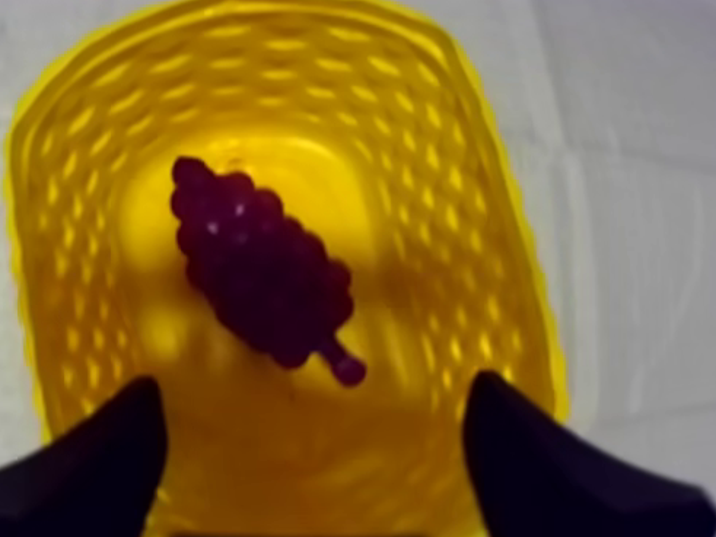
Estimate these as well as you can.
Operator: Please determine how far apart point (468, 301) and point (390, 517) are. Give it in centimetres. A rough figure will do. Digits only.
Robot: 10
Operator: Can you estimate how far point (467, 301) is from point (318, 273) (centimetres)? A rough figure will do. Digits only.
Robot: 7
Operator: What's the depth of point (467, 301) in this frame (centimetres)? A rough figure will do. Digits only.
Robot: 24
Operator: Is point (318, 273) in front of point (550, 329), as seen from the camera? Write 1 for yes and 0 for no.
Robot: 0
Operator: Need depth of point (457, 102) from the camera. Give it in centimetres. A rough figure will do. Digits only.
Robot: 22
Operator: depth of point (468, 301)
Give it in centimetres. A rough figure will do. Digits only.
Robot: 24
